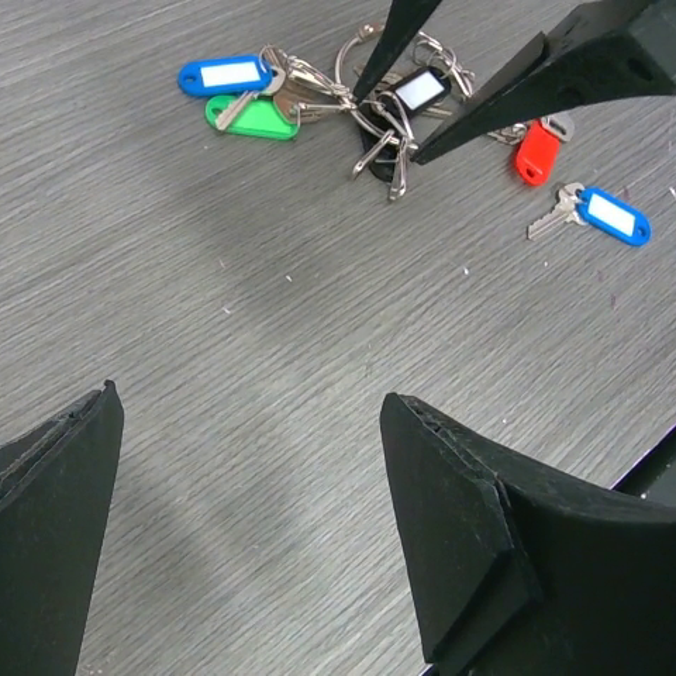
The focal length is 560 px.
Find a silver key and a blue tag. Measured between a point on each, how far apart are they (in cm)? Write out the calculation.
Silver key: at (562, 214), depth: about 30.5 cm
Blue tag: at (599, 207), depth: about 31.0 cm
Gap in the image plane: about 2.4 cm
Depth gap = 31.0 - 30.5 = 0.5 cm
Distance = sqrt(gap in the image plane^2 + depth gap^2) = sqrt(2.4^2 + 0.5^2) = 2.5 cm
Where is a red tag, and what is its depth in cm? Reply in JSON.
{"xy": [537, 154], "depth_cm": 30.8}
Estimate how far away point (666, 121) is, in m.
0.345
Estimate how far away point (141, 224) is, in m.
0.254
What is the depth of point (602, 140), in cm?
32.9
